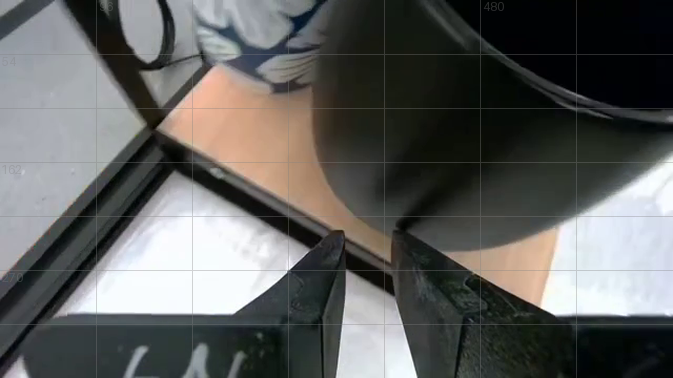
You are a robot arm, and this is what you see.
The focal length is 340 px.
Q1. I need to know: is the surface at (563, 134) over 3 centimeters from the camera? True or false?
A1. True

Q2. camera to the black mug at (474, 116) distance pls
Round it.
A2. Its depth is about 7 centimeters.

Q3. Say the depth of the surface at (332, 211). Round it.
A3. Depth: 16 centimeters.

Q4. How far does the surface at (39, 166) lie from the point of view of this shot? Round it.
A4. The surface at (39, 166) sits about 18 centimeters away.

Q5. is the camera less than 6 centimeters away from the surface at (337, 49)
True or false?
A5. False

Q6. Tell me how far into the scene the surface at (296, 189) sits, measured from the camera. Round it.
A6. 16 centimeters from the camera.

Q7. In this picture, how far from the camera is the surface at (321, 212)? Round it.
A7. Somewhere near 15 centimeters.

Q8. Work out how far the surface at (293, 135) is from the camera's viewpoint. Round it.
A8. About 16 centimeters from the camera.

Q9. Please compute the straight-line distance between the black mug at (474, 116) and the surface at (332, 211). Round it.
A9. Somewhere around 10 centimeters.

